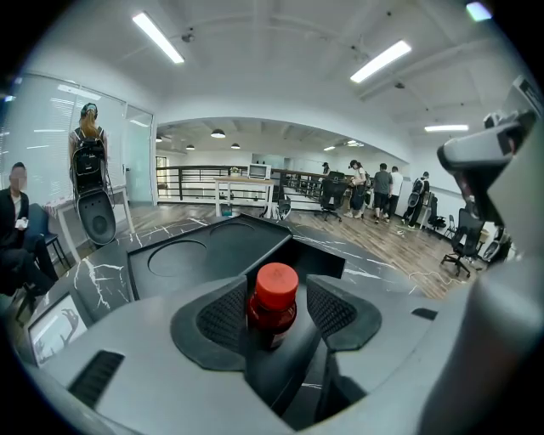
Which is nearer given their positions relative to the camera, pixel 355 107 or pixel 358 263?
pixel 358 263

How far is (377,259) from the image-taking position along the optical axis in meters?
0.290

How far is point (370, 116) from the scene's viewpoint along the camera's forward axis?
103.32 inches

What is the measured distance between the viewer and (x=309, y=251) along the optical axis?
0.224 metres

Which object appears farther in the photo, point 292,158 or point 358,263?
point 292,158

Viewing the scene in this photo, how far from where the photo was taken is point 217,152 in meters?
4.359

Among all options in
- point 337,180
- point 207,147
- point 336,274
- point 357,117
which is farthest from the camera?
point 207,147

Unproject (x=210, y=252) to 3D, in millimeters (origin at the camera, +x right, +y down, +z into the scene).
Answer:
(-93, 52, 169)

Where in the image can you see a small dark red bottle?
(274, 296)

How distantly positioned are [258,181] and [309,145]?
3.866 m

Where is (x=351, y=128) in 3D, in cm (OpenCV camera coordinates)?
(202.8, -234.1, 273.8)

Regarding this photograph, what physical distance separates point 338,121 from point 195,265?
3.923 m

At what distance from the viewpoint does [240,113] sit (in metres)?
2.385

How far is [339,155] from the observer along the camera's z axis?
4932 millimetres

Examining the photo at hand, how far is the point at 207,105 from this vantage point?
220.2 cm

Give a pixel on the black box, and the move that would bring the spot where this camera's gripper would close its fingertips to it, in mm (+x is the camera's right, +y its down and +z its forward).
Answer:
(196, 254), offset (-118, 0, 50)

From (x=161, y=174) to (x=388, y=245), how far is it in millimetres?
6959

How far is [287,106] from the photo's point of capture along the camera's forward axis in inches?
95.81

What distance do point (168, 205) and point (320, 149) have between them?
5617mm
